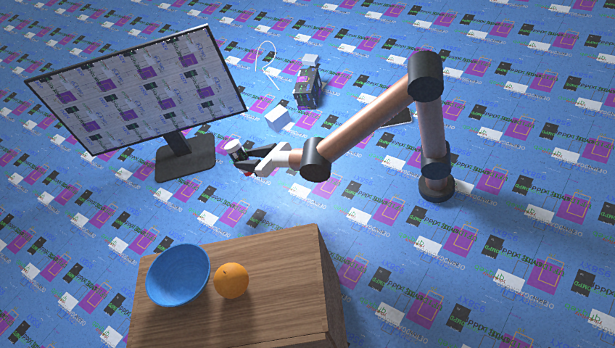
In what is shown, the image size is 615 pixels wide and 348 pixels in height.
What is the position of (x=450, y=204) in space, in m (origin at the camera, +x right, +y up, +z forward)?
(0.394, -0.085, 1.325)

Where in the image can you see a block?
[310, 59]

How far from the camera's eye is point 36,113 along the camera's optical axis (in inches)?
80.81

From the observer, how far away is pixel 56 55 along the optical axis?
2.31 metres

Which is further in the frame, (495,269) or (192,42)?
(192,42)

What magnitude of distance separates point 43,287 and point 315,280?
38.49 inches

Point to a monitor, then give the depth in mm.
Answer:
(147,99), 1453 mm

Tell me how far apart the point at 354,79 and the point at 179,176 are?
0.70 metres

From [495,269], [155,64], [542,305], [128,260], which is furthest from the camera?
[128,260]

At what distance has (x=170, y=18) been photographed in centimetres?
227.3

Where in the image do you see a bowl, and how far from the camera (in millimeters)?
(178, 275), 1057 millimeters

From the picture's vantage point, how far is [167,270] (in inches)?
41.62

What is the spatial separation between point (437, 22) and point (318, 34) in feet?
1.53

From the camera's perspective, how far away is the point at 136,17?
235.4 centimetres

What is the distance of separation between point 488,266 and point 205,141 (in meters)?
1.01

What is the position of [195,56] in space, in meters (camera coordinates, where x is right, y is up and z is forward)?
(-0.319, 0.333, 1.365)

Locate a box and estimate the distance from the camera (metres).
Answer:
[307,89], 1.621 metres

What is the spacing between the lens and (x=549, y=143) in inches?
53.94

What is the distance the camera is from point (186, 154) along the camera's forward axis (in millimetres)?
1670

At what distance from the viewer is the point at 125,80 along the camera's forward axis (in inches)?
54.59
